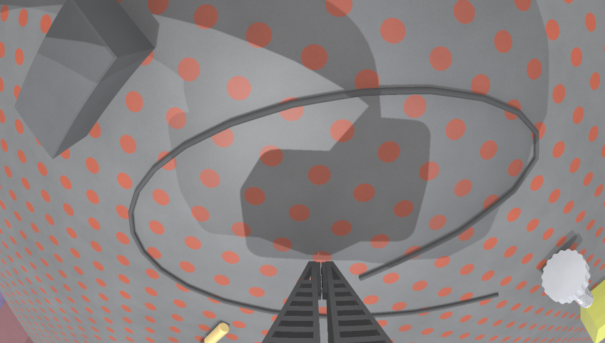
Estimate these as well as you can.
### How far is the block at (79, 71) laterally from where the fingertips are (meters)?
0.092 meters left.

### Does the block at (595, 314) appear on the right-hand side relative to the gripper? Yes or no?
Yes.

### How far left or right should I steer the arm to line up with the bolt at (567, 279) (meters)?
0.175 meters right.

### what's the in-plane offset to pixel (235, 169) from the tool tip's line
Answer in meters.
0.040 meters left, then 0.052 meters up.

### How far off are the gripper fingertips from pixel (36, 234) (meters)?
0.233 meters.

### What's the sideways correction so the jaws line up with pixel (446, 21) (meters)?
0.048 meters right.

